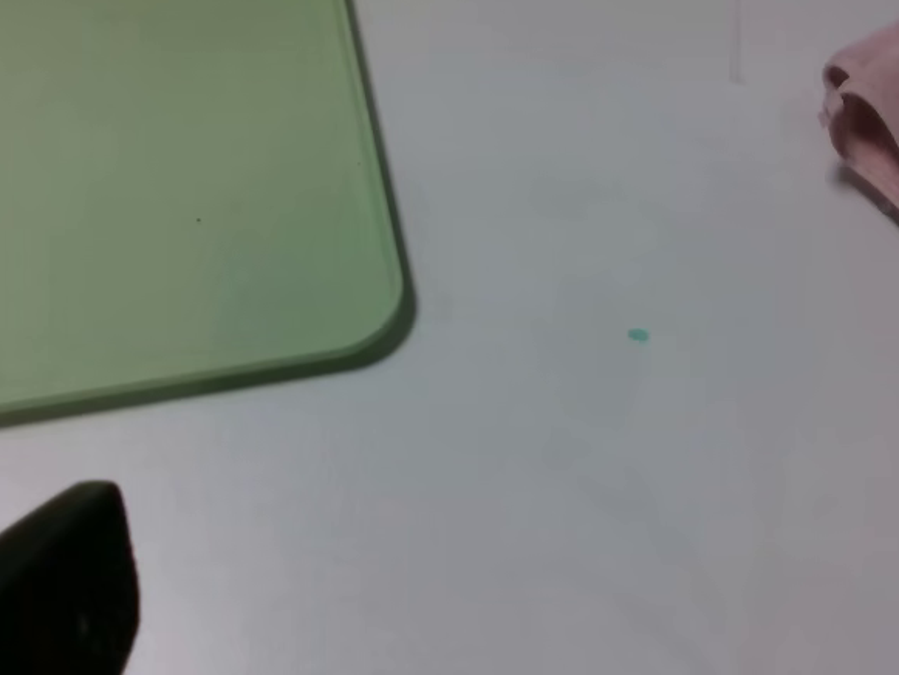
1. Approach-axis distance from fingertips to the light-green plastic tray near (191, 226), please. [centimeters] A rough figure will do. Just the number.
31
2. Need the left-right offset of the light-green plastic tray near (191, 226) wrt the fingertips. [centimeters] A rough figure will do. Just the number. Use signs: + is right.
-14
